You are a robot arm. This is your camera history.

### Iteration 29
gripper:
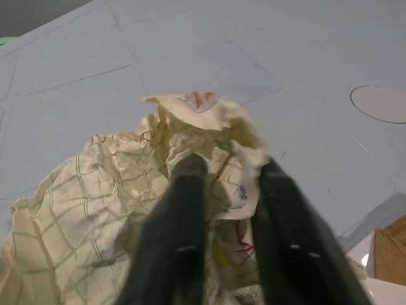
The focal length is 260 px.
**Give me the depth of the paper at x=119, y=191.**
Approx. 10.3 centimeters.

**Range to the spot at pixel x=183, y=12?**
Approx. 33.9 centimeters.

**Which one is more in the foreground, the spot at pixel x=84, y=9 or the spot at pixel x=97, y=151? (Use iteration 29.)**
The spot at pixel x=97, y=151.


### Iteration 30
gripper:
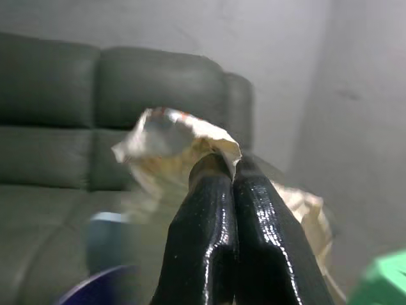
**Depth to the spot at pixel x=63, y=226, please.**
Approx. 86.8 centimeters.


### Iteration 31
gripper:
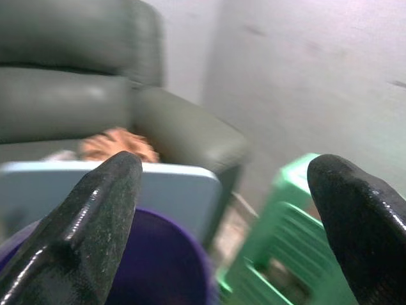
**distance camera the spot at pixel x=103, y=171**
Approx. 7.7 centimeters.

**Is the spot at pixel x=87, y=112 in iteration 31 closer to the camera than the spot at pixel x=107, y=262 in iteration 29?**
No.

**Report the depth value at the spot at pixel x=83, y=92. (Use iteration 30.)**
Approx. 97.9 centimeters.

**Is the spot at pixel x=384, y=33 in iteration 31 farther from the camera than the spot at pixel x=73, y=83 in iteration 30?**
No.

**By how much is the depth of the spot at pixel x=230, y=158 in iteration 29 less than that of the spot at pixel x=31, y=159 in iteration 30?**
84.3 centimeters.

